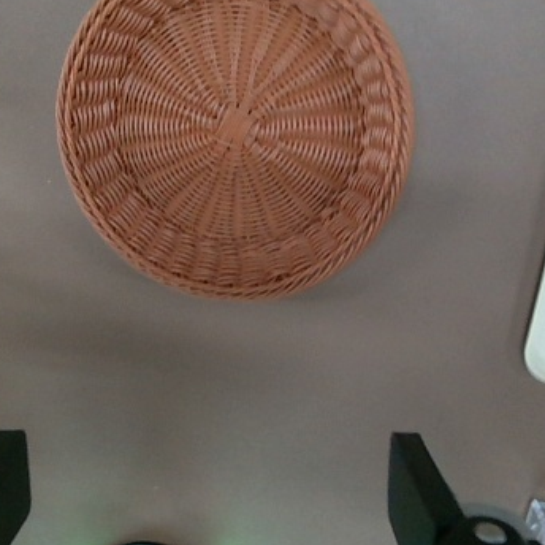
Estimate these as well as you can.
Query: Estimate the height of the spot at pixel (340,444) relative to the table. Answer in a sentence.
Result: Its height is 0.0 cm.
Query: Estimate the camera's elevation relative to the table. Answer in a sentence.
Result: The camera is at 55.4 cm.
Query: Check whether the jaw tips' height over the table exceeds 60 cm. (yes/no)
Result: No.
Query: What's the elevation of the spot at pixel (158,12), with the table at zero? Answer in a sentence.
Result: Its height is 2.1 cm.
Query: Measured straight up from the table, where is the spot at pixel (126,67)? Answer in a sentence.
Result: It's 1.5 cm up.
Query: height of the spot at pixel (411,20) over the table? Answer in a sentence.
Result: It's 0.0 cm up.
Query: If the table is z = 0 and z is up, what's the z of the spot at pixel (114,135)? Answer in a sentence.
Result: It's 1.7 cm up.
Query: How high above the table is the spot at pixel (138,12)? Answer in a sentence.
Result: It's 3.2 cm up.
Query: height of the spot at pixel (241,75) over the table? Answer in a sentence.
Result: Its height is 1.6 cm.
